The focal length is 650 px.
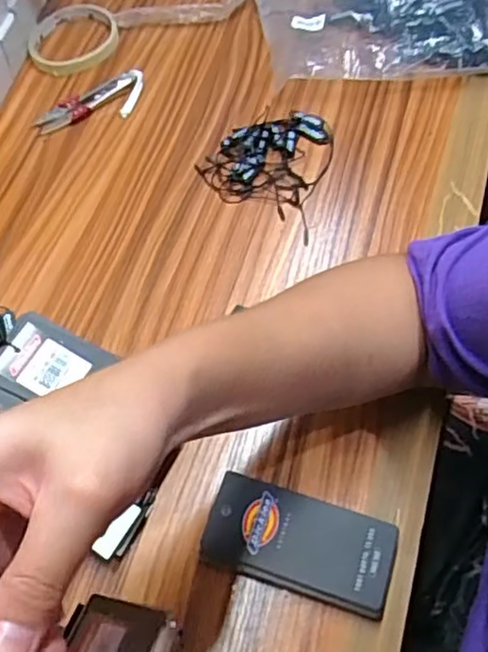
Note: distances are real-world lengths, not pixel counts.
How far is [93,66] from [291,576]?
19.09 inches

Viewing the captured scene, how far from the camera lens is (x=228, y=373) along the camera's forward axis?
26.7cm

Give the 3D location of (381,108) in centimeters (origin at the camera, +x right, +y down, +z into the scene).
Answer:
(12.2, -19.3, 58.2)

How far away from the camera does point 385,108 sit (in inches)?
22.91

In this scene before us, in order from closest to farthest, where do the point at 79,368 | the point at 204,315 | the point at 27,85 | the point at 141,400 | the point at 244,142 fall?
the point at 141,400
the point at 79,368
the point at 204,315
the point at 244,142
the point at 27,85

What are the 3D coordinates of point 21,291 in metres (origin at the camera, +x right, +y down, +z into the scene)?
(-0.169, -0.026, 0.490)

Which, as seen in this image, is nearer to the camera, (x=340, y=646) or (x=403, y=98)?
(x=340, y=646)

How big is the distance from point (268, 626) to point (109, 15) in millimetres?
566

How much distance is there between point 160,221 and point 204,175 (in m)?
0.059

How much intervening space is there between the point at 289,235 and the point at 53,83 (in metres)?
0.282

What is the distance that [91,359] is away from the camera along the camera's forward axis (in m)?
0.417

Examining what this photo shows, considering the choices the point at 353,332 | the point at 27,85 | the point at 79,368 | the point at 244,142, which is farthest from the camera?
the point at 27,85

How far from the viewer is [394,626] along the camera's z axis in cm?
36.8

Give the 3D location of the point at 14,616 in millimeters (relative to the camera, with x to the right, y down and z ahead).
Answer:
(-65, 82, 180)

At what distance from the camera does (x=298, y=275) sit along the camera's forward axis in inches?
19.45

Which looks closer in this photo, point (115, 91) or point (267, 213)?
point (267, 213)

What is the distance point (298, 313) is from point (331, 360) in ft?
0.097

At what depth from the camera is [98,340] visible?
46.9 cm

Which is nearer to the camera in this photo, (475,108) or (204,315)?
(204,315)

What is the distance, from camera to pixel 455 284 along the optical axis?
13.48 inches

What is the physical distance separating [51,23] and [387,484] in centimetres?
53.7

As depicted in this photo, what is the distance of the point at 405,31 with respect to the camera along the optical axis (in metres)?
0.582

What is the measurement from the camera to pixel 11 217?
528 millimetres
